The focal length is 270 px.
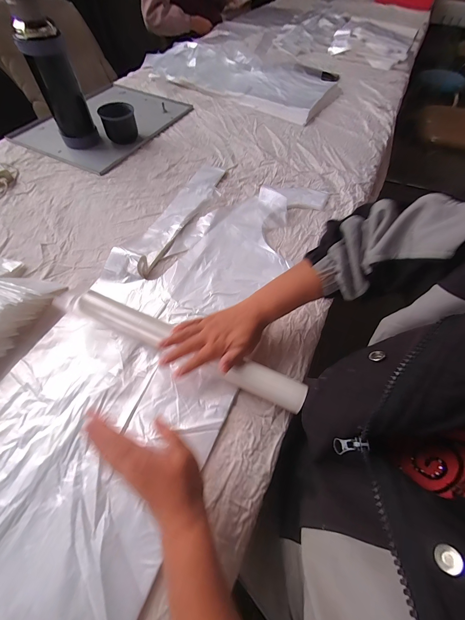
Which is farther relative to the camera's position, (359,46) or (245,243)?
(359,46)

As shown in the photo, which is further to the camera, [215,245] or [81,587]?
[215,245]

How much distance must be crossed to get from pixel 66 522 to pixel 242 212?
1.882 feet

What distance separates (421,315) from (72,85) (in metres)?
0.876

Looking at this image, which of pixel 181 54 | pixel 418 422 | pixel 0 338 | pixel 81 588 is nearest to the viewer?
pixel 418 422

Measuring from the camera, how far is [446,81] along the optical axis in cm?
171.9

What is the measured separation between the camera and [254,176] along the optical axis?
666mm

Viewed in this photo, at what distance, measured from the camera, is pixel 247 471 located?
33.5 cm

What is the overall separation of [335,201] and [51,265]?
611mm

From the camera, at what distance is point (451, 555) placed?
11.9 cm

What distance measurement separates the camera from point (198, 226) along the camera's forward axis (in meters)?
0.560

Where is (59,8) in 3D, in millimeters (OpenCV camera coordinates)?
(-674, -1176, 1035)

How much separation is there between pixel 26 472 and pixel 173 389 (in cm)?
19.1

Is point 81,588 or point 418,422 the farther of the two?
point 81,588

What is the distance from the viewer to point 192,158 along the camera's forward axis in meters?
0.708

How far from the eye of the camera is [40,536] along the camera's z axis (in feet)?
0.941

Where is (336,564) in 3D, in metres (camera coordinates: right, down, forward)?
(0.070, 0.171, 0.179)

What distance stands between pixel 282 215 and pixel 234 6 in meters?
1.780

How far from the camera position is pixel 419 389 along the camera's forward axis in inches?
6.41

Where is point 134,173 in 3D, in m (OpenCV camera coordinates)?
(-0.242, -0.336, 0.654)

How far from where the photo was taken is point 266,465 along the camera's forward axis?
34.2cm

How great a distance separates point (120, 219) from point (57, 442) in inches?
17.07

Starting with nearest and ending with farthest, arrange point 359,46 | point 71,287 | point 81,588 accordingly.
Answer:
1. point 81,588
2. point 71,287
3. point 359,46
